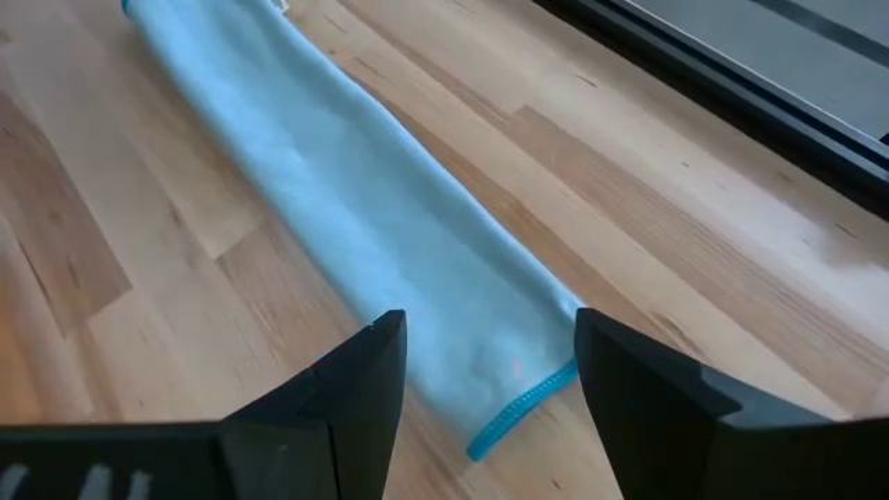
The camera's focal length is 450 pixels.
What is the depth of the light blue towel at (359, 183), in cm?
27.4
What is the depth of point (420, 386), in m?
0.222
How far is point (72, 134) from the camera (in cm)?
32.0
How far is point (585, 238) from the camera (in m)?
0.247
